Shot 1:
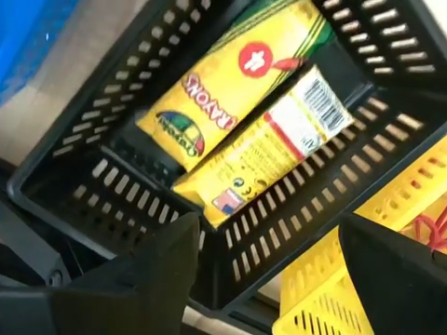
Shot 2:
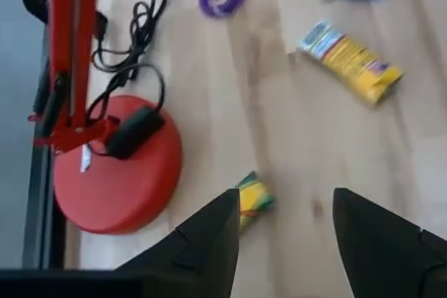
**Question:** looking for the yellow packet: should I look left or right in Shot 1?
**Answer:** Right.

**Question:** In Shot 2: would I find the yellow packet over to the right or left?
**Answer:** Right.

